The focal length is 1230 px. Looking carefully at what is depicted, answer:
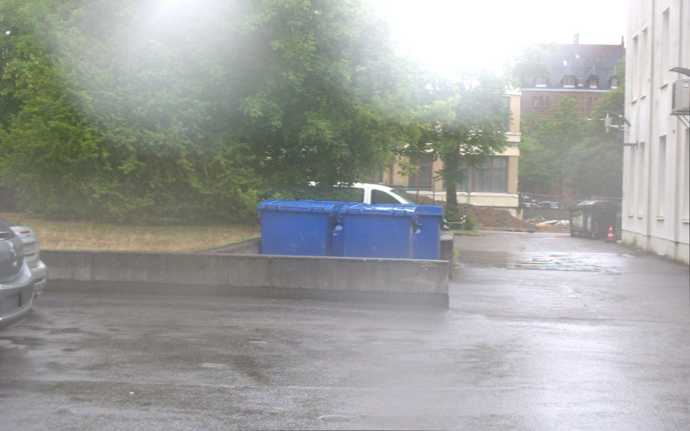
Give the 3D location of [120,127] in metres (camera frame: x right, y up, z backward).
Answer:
(-4.23, 1.58, -23.46)

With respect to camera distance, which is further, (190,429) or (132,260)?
(132,260)

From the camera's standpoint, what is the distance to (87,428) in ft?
25.7

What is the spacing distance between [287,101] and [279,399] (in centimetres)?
1496

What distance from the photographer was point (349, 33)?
24052 millimetres

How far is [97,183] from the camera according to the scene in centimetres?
2380

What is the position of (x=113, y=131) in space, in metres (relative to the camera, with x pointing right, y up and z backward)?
(-4.39, 1.50, -23.52)

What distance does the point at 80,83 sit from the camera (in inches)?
919

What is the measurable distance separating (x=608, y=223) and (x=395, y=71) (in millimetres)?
21138

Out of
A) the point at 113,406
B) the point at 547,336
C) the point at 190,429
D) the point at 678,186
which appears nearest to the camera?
the point at 190,429

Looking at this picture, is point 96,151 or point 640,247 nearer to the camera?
point 96,151

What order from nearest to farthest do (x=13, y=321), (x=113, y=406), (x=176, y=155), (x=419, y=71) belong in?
(x=113, y=406) < (x=13, y=321) < (x=176, y=155) < (x=419, y=71)

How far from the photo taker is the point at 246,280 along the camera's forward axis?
15.2 m

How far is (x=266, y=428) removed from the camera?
324 inches

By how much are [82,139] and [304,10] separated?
5095 millimetres

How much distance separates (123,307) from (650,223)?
85.6 feet

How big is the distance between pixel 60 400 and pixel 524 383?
3.74 meters

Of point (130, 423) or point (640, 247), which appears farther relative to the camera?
point (640, 247)

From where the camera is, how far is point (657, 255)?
3387 centimetres

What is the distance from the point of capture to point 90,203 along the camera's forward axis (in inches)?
950

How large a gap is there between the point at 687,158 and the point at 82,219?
1555cm

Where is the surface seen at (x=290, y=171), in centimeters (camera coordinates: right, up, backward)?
(-115, 88, -2726)

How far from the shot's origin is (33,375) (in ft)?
32.1
